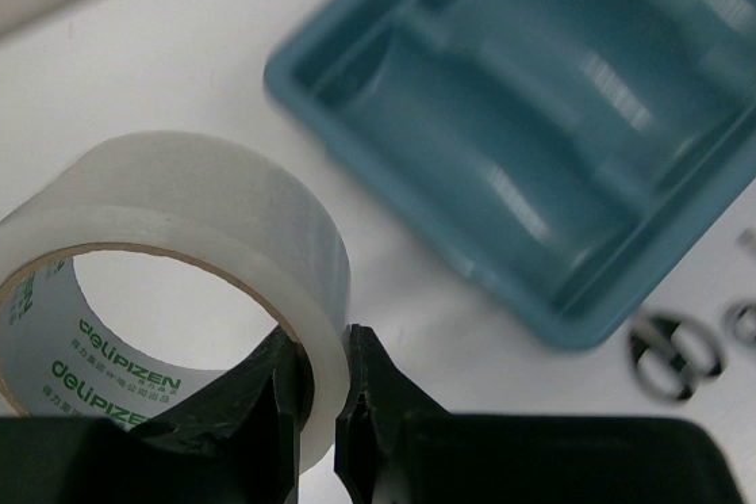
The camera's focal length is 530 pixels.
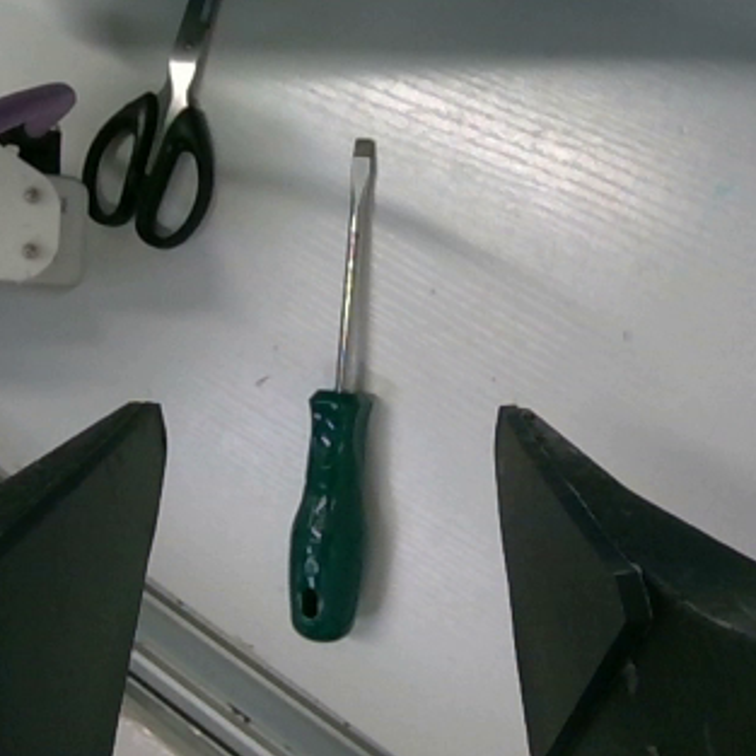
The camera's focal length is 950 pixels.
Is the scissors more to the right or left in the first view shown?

right

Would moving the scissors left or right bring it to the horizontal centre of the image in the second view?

right

